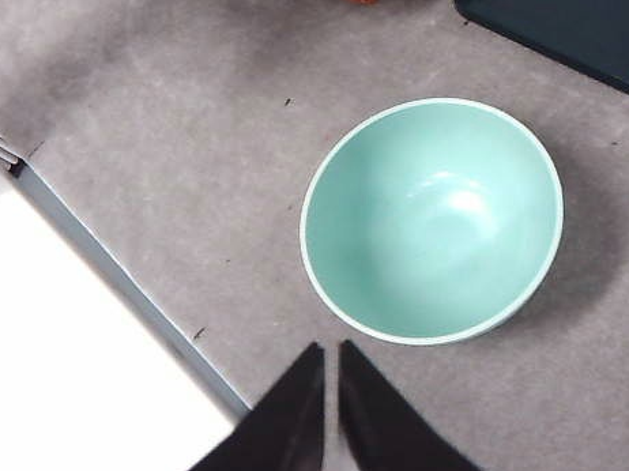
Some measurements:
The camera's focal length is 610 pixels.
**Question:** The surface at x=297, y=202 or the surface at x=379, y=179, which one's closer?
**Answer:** surface at x=379, y=179

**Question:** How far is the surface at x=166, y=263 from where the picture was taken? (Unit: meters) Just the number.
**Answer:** 0.392

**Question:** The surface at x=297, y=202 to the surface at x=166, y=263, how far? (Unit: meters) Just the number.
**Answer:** 0.094

